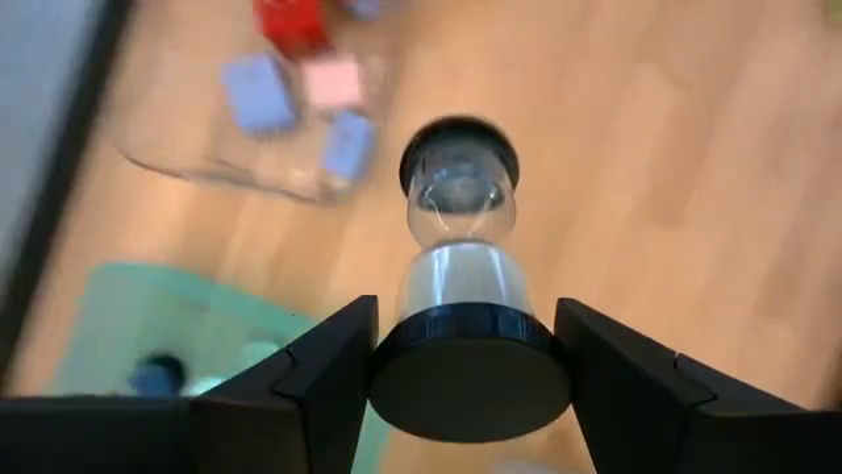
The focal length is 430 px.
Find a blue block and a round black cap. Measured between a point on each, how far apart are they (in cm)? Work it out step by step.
Blue block: at (261, 100), depth ≈ 34.1 cm
Round black cap: at (469, 374), depth ≈ 8.7 cm
Offset across the image ≈ 19.8 cm
Depth offset = 34.1 - 8.7 = 25.4 cm
Distance = √(offset across the image² + depth offset²) = √(19.8² + 25.4²) = 32.2 cm
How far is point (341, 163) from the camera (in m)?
0.32
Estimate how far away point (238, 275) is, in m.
0.38
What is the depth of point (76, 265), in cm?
37.8
